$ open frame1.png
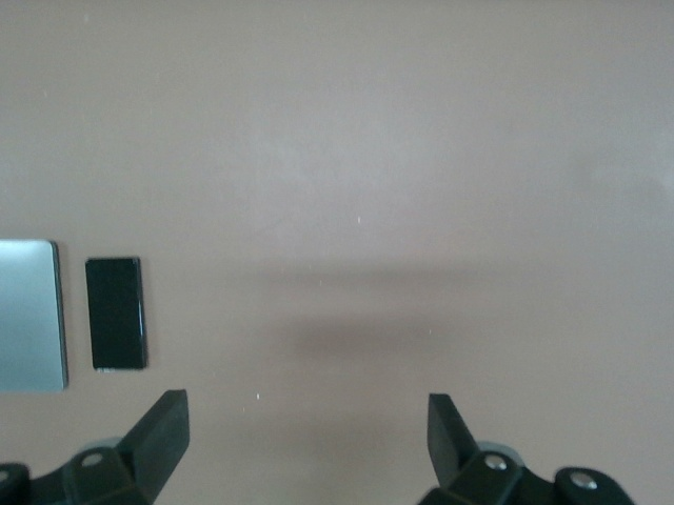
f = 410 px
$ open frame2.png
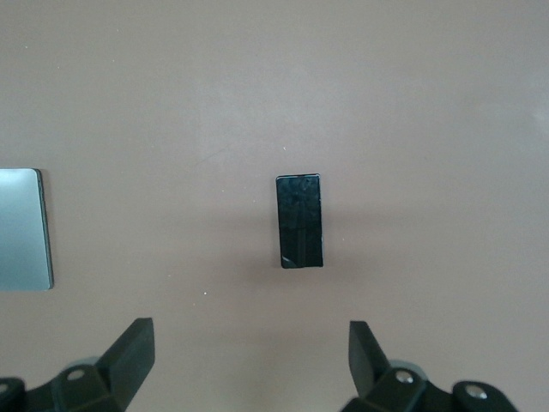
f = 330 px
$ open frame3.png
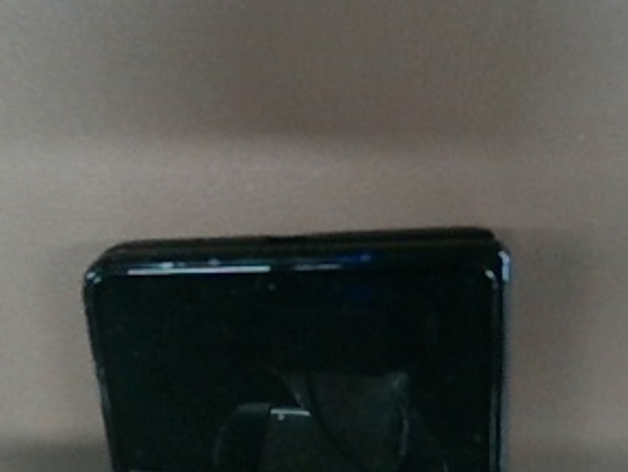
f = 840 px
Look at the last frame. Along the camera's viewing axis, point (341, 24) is 0.132m out.
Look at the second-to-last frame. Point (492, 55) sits 0.516m from the camera.
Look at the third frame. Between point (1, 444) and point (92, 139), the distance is 0.064m.
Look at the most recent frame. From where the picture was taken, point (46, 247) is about 0.147m away.
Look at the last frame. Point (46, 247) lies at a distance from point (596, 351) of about 0.099m.
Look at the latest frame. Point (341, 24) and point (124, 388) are 0.072m apart.
